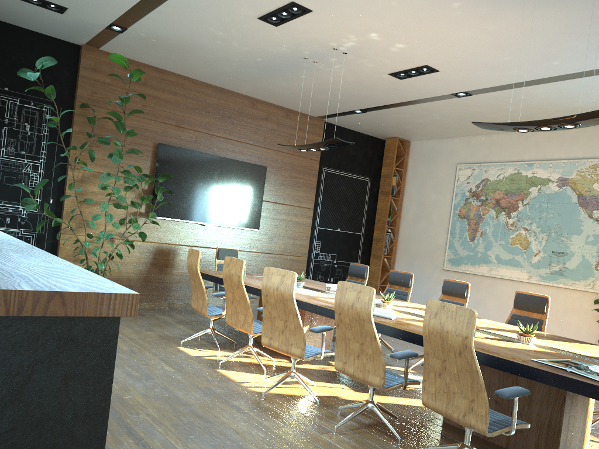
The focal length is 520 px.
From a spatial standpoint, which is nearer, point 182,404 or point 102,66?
point 182,404

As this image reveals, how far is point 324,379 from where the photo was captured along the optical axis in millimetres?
5305

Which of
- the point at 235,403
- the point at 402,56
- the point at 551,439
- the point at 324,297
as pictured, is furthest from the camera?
the point at 402,56

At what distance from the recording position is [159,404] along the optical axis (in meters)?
3.99

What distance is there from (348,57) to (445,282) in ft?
10.1

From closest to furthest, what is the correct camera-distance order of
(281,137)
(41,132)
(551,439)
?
(551,439), (41,132), (281,137)

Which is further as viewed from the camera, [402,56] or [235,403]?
[402,56]

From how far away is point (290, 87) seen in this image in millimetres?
8126

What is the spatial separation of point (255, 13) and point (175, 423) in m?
4.19

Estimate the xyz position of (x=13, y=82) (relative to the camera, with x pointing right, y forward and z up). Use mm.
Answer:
(-3794, 6866, 2205)

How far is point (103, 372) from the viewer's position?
4.00 ft

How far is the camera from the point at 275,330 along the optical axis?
15.0 feet

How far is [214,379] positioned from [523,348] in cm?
268

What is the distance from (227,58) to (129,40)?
1289mm

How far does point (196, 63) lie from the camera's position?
295 inches

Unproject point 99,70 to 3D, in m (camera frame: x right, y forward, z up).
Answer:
(-2.86, 7.41, 2.55)

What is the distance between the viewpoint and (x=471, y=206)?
380 inches

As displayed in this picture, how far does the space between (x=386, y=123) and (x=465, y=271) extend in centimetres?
313

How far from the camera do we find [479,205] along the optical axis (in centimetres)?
952

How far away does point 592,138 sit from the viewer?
8.06m

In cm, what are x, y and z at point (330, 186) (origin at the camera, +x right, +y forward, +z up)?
(61, 1035, 124)

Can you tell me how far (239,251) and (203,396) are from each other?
16.2 feet

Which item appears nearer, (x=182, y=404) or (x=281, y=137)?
(x=182, y=404)
